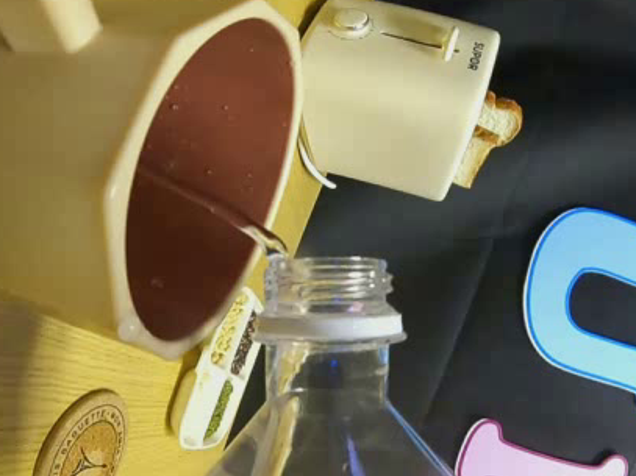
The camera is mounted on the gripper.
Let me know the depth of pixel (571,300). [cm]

about 73 cm

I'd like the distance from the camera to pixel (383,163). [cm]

about 51 cm

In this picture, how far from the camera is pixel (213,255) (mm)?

about 119 mm

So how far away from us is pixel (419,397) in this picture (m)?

about 0.68 m

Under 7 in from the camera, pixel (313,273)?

yes

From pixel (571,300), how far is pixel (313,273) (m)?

about 0.74 m

